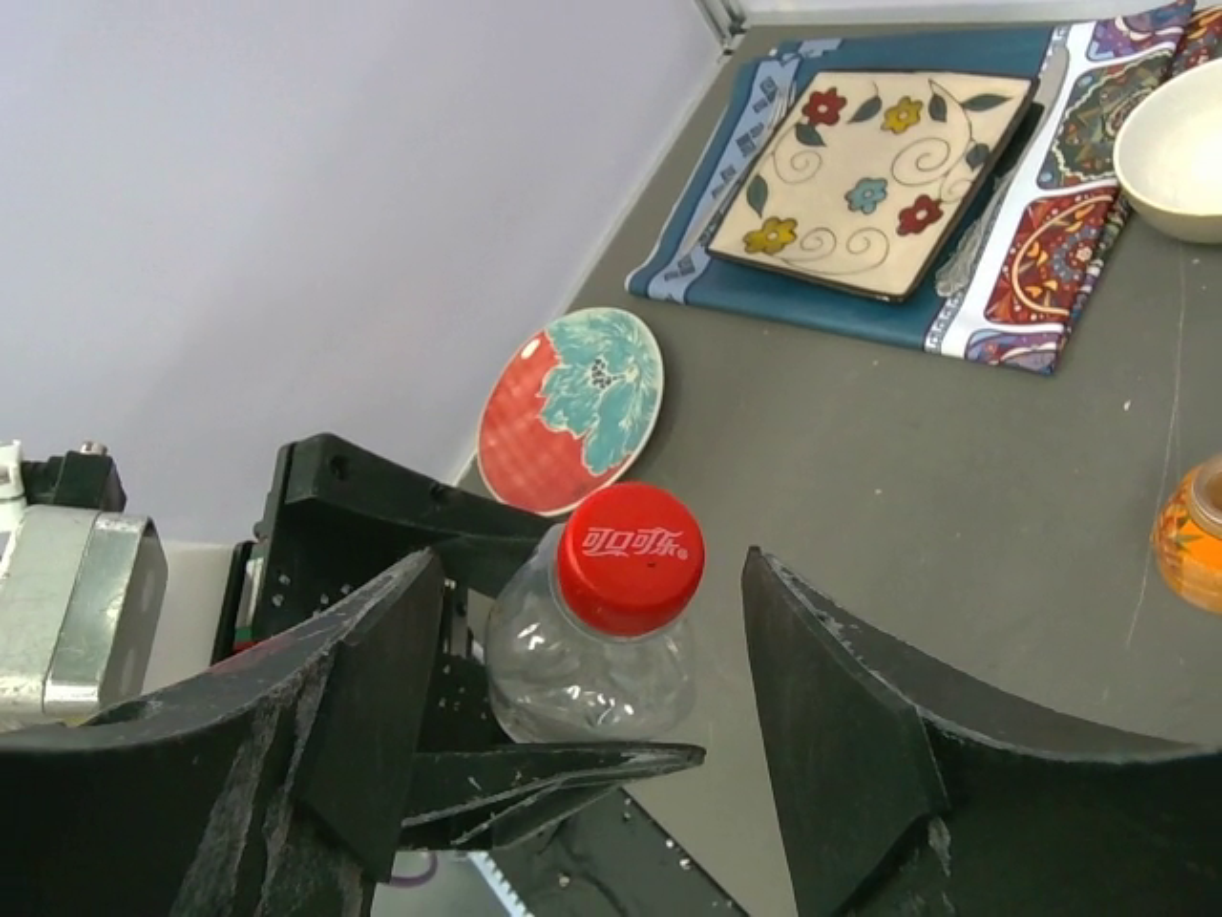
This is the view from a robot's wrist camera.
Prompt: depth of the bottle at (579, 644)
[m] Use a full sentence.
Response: The bottle at (579, 644) lies at roughly 0.182 metres from the camera.

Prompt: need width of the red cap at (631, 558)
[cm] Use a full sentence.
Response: The red cap at (631, 558) has a width of 2.9 centimetres.

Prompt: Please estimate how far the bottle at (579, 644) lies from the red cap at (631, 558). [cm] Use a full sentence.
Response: The Euclidean distance from the bottle at (579, 644) to the red cap at (631, 558) measures 4.4 centimetres.

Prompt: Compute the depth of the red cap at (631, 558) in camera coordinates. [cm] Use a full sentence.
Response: The z-distance from the camera to the red cap at (631, 558) is 14.8 centimetres.

